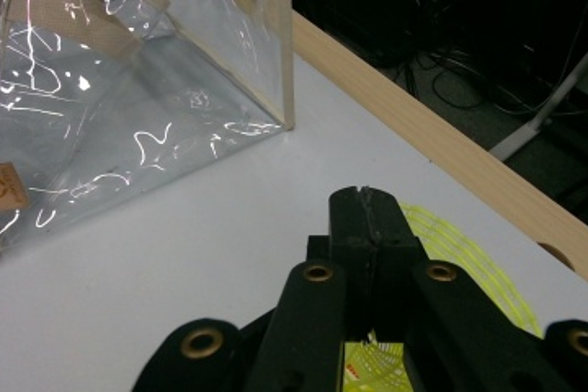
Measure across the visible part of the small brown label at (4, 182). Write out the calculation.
True span ≈ 3.0 cm
Opposite edges: (1, 163), (10, 208)
Span in pixels = √((10 − 1)² + (208 − 163)²) = 46 px
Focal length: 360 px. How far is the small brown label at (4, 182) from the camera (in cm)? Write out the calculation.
Depth = focal length × true span ÷ span in pixels = 360 × 3.0 ÷ 46 = 23.5 cm
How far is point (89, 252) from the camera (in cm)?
24.2
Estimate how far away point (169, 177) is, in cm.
29.0
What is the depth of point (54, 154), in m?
0.284
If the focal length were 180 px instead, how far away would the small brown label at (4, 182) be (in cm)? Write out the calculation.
Depth = focal length × true span ÷ span in pixels = 180 × 3.0 ÷ 46 = 11.7 cm
